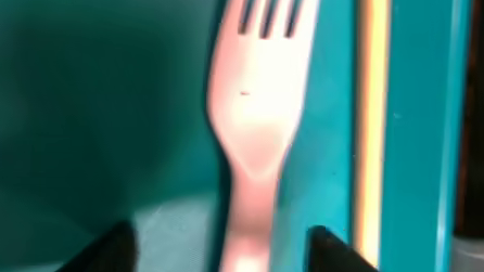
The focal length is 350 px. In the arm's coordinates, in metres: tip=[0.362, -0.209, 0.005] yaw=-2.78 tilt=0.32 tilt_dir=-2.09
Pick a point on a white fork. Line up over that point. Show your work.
White fork: at (258, 76)
Where the gripper would land: (211, 223)
Offset right in the image ≈ 0.011 m
Offset up in the image ≈ 0.044 m
Image right, in the arm's axes = (cos(yaw), sin(yaw)) = (cos(-2.78), sin(-2.78)) = (-0.935, -0.354)
Image up, in the arm's axes = (-sin(yaw), cos(yaw)) = (0.354, -0.935)
Move = offset right × image right + offset up × image up = 0.011 × (-0.935, -0.354) + 0.044 × (0.354, -0.935) = (0.005, -0.045) m
Goal = tip + move = (0.362, -0.209) + (0.005, -0.045) = (0.367, -0.254) m
Length of the move = √(0.005² + (-0.045)²) = 0.045 m
Already lined up (within 0.02 m)? 0.045 ≥ 0.02, so no
